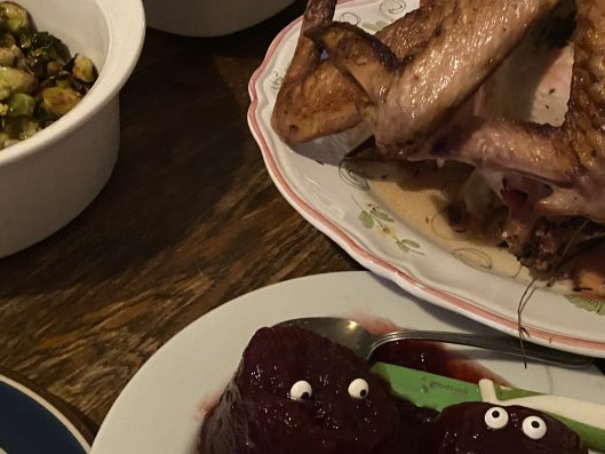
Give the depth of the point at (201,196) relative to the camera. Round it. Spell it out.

Sixty-six centimetres

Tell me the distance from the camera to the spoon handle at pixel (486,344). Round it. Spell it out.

Fifty-seven centimetres

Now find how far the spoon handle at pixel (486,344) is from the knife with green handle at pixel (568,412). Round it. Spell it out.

Six centimetres

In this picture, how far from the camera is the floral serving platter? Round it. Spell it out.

Fifty-seven centimetres

